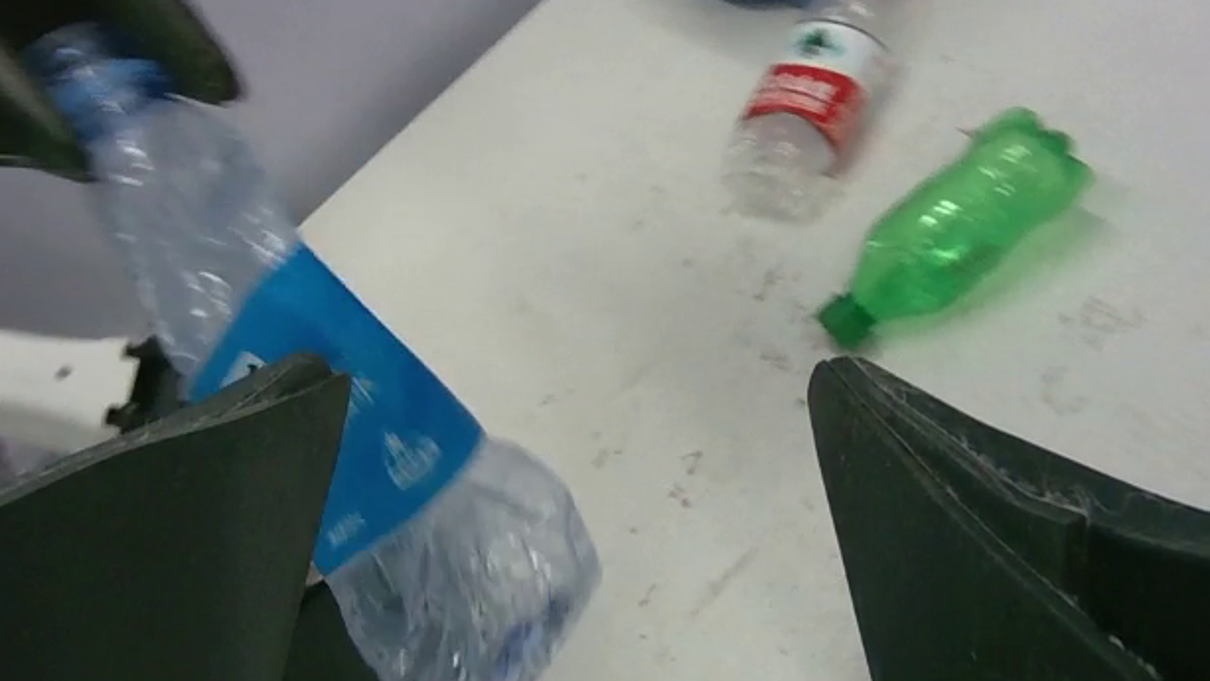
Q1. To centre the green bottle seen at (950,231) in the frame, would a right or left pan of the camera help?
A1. right

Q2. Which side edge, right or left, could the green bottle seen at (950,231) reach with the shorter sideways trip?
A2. right

